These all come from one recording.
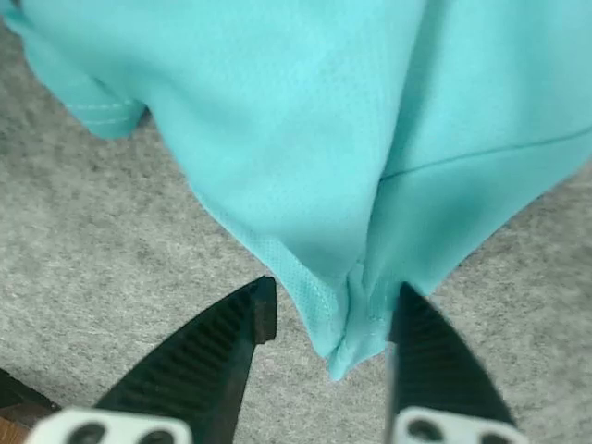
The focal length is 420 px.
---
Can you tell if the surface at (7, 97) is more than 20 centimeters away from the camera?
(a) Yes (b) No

b

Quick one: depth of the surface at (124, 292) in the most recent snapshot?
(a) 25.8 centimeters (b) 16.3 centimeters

b

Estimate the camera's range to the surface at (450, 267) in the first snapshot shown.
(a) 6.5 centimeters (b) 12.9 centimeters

b

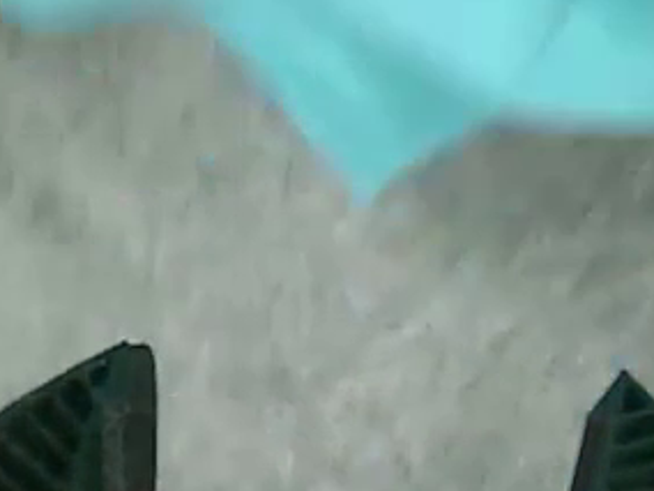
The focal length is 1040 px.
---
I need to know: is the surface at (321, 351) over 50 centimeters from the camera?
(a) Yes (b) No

b

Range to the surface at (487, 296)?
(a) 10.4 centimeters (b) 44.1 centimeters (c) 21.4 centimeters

c

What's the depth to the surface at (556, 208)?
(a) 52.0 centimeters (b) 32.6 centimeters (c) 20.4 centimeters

c

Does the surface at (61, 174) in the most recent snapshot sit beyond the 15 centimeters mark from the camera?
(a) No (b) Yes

b

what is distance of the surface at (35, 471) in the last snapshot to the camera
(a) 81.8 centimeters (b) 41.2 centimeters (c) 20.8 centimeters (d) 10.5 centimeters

d

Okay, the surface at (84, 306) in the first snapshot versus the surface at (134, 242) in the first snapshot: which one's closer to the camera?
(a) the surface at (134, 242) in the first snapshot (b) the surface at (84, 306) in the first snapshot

a

